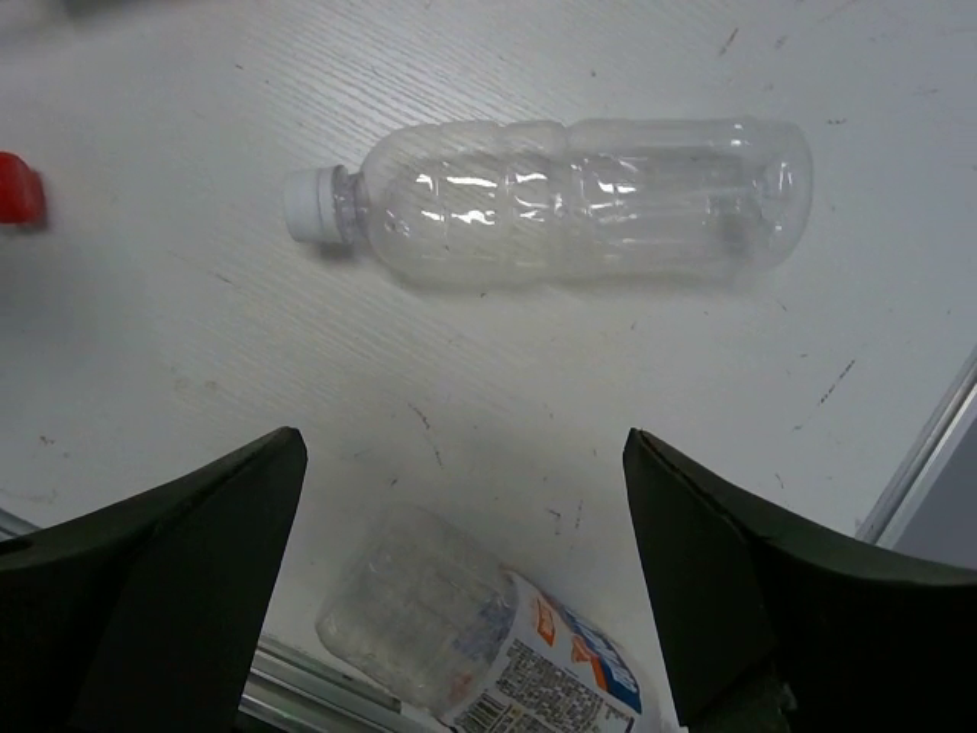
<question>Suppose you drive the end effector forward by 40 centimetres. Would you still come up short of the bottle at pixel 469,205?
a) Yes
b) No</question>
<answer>b)</answer>
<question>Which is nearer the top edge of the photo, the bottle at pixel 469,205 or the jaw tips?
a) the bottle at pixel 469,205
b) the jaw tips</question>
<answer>a)</answer>
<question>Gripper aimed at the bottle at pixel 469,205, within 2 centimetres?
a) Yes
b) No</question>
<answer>b)</answer>
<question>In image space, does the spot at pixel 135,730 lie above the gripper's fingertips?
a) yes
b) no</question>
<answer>b)</answer>
